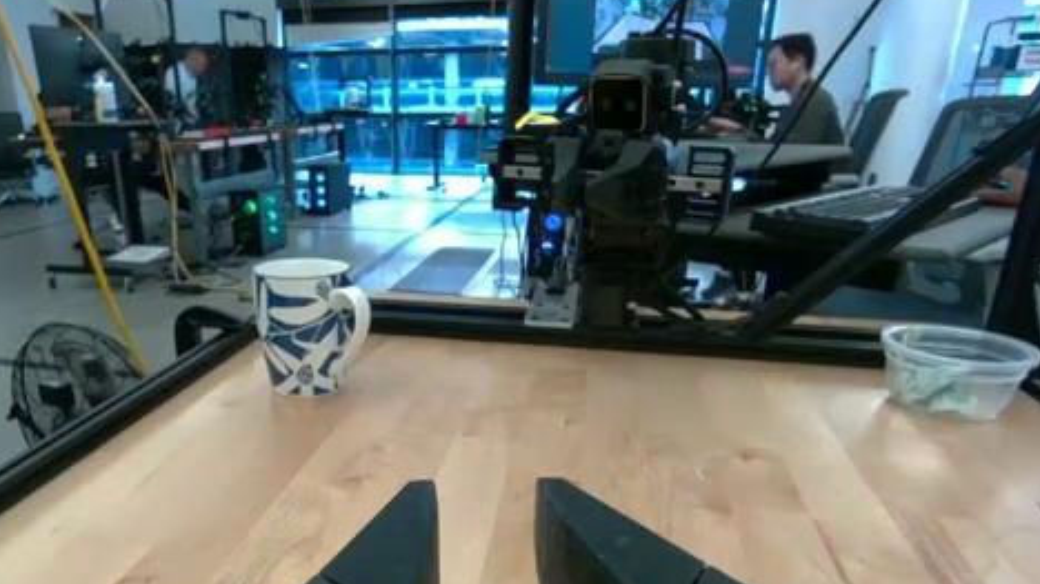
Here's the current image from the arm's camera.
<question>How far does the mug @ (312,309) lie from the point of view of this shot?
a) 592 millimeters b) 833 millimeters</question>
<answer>a)</answer>
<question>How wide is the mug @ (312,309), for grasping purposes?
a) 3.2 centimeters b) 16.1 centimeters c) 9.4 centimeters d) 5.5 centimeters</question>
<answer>c)</answer>
